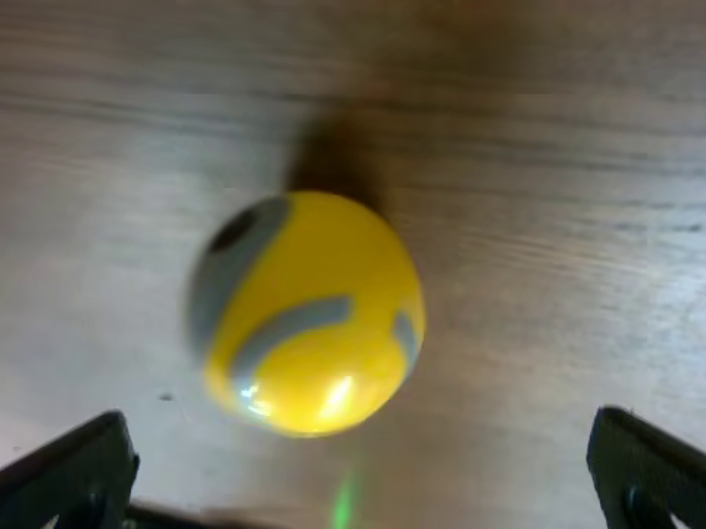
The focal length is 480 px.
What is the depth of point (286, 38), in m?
0.11
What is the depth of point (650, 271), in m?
0.13
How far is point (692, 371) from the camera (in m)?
0.15
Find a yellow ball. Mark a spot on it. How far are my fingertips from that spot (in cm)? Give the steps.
Where the fingertips would meet: at (360, 434), depth: about 9.5 cm
Yellow ball: at (308, 306), depth: about 9.6 cm
Forward = object depth - fingertip depth = 9.6 - 9.5 = 0.1 cm
Right of the fingertips: about -1.1 cm
Down from the fingertips: about -2.6 cm
Total distance = sqrt(forward^2 + right^2 + down^2) = sqrt(0.1^2 + (-1.1)^2 + (-2.6)^2) = 2.8 cm
